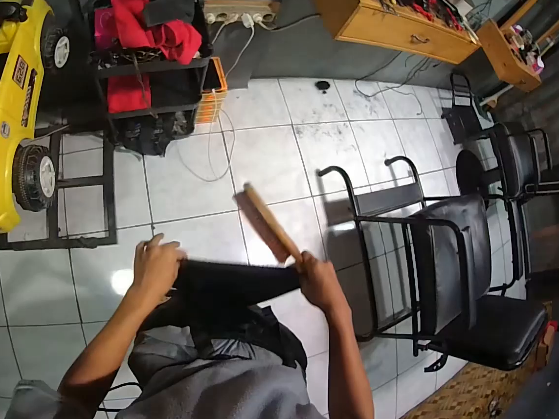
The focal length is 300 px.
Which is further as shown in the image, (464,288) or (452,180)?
(452,180)

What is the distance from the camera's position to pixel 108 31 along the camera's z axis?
0.644 m

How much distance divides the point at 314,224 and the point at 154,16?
115.7 cm

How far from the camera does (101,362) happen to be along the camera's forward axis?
1.064 feet

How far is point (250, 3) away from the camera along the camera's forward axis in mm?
865

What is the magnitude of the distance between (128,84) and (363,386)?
3.989ft

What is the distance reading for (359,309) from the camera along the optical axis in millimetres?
1359

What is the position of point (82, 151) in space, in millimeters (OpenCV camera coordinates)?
(-903, -267, 1159)

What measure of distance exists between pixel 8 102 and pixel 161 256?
1.494ft

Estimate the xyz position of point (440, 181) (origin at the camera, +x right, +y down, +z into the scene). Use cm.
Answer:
(113.8, -16.5, 187.6)

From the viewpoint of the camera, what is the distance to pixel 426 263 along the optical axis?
1.009 m

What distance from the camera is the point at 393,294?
1.621 m

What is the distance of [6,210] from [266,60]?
1363mm

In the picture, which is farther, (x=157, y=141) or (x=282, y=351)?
(x=157, y=141)

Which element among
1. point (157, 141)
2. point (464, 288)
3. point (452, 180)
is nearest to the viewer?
point (464, 288)

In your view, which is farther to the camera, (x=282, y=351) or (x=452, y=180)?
(x=452, y=180)

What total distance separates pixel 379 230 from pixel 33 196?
1.610m

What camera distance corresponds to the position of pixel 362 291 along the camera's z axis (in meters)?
1.355

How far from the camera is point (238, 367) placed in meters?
0.336

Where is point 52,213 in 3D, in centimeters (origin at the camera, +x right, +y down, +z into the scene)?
(-98.4, 3.3, 104.5)

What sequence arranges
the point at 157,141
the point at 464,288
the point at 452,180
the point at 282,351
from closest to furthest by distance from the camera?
the point at 282,351
the point at 464,288
the point at 157,141
the point at 452,180

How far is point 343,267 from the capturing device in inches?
56.50

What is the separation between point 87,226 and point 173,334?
3.133 feet
